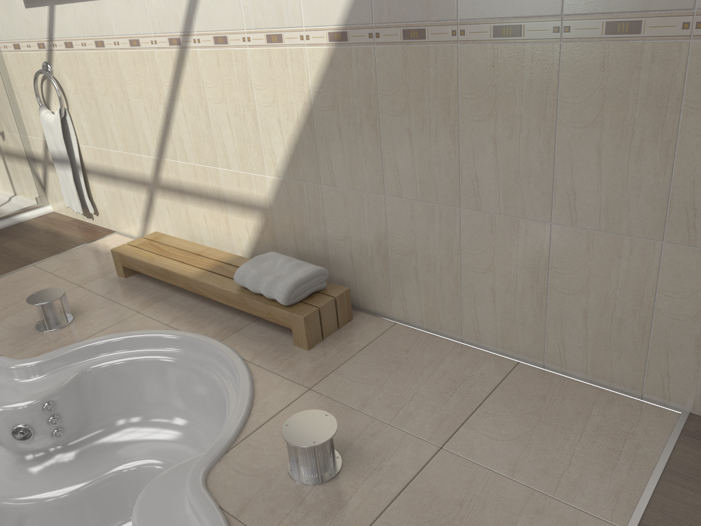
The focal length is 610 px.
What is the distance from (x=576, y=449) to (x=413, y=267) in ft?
2.71

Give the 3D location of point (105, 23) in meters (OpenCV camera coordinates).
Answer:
(-1.14, -1.12, 2.83)

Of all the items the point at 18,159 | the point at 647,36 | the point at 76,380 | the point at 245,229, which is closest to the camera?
the point at 647,36

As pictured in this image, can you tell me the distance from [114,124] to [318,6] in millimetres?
1566

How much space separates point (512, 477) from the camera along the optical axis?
1569 millimetres

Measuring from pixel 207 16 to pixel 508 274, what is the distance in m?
1.53

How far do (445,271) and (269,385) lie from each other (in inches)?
28.1

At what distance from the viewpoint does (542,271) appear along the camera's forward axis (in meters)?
1.86

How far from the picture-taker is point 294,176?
2.40 m

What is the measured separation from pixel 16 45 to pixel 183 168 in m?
1.50

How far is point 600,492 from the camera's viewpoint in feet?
4.91

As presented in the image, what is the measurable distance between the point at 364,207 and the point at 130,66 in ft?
4.69

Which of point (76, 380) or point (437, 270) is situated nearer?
point (437, 270)

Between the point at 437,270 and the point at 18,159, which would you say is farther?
the point at 18,159

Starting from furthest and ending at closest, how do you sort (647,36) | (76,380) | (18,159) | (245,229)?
(18,159) → (245,229) → (76,380) → (647,36)

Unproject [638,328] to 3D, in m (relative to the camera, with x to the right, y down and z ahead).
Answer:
(0.82, 0.19, 1.73)

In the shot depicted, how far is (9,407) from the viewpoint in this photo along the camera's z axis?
2140 mm

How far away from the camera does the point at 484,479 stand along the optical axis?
1568 mm

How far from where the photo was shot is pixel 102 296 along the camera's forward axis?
2.77 m

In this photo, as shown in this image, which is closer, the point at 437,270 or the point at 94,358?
the point at 437,270

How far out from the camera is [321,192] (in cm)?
234

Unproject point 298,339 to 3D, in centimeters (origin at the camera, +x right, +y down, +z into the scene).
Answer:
(-19, 28, 221)

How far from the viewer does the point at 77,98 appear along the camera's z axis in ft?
10.7
